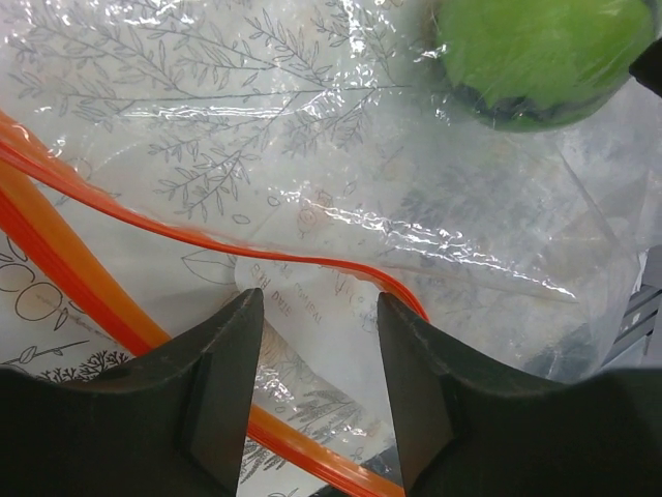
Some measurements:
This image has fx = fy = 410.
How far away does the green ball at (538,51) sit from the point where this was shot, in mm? 144 mm
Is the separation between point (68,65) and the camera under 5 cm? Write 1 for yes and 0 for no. 0
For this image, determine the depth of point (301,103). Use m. 0.16 m
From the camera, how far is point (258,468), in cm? 19 cm
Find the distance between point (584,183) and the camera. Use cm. 33 cm
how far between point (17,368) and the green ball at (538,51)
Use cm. 20 cm
